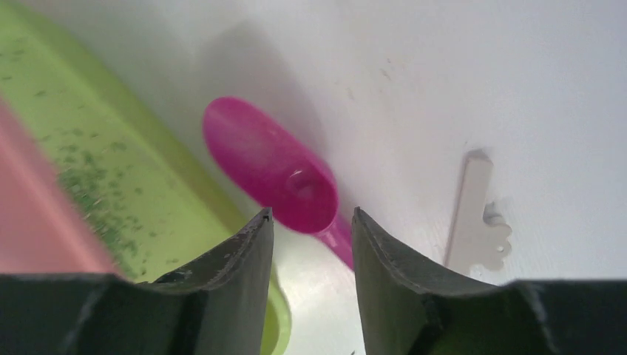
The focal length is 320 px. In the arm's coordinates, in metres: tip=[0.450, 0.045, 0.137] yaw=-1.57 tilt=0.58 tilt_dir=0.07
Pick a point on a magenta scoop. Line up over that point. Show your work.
Magenta scoop: at (273, 166)
Going straight down, the gripper lands at: (319, 159)
Error right in the image ≈ -0.037 m
Error up in the image ≈ -0.008 m
Image right, in the arm's axes = (cos(yaw), sin(yaw)) = (cos(-1.57), sin(-1.57)) = (0.001, -1.000)
Image up, in the arm's axes = (-sin(yaw), cos(yaw)) = (1.000, 0.001)
Move = error right × image right + error up × image up = -0.037 × (0.001, -1.000) + (-0.008) × (1.000, 0.001) = (-0.008, 0.037) m
Goal = tip + move = (0.450, 0.045) + (-0.008, 0.037) = (0.442, 0.082) m
Distance to move = √((-0.008)² + 0.037²) = 0.038 m
Already lined up (within 0.02 m)? 0.038 ≥ 0.02, so no
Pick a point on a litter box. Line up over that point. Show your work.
Litter box: at (151, 203)
Going straight down, the gripper lands at: (319, 159)
Error right in the image ≈ -0.153 m
Error up in the image ≈ -0.049 m
Image right, in the arm's axes = (cos(yaw), sin(yaw)) = (cos(-1.57), sin(-1.57)) = (0.001, -1.000)
Image up, in the arm's axes = (-sin(yaw), cos(yaw)) = (1.000, 0.001)
Move = error right × image right + error up × image up = -0.153 × (0.001, -1.000) + (-0.049) × (1.000, 0.001) = (-0.049, 0.153) m
Goal = tip + move = (0.450, 0.045) + (-0.049, 0.153) = (0.401, 0.198) m
Distance to move = √((-0.049)² + 0.153²) = 0.161 m
Already lined up (within 0.02 m)? 0.161 ≥ 0.02, so no
